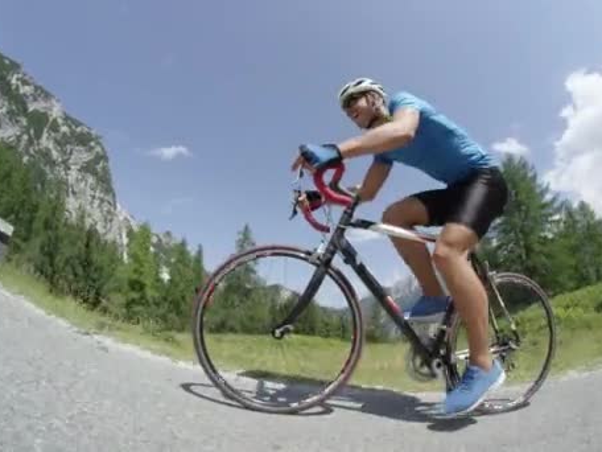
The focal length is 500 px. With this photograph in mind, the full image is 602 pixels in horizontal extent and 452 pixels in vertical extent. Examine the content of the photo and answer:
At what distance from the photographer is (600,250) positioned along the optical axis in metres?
63.2

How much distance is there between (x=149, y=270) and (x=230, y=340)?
5327cm

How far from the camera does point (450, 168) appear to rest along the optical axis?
3.63 metres

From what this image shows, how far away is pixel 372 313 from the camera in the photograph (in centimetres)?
359

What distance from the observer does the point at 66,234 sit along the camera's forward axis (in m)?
55.5

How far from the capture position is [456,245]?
334cm

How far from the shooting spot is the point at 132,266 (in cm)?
5482

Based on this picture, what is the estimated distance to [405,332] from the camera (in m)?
3.70

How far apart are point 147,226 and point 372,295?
193 feet

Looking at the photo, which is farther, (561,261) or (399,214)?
(561,261)

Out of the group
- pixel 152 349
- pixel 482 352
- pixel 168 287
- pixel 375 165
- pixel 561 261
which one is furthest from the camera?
pixel 168 287

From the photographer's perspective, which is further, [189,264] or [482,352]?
[189,264]

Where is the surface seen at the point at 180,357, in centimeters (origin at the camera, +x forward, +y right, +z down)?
(489, -114, 125)

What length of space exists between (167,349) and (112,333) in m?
0.61

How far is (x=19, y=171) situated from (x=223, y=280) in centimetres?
6730

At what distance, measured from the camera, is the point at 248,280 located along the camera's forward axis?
3452mm

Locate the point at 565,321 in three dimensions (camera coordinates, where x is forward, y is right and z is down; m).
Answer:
(23.61, 12.85, 4.65)

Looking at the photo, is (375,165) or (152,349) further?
(152,349)

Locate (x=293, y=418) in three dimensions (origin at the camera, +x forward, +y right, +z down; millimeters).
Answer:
(3013, -41, 1142)

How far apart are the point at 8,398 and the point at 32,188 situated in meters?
68.1

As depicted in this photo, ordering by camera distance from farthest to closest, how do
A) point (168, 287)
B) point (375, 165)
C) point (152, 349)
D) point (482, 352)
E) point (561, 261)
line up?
1. point (168, 287)
2. point (561, 261)
3. point (152, 349)
4. point (375, 165)
5. point (482, 352)

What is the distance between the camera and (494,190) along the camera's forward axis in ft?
11.7

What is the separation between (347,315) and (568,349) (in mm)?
9825
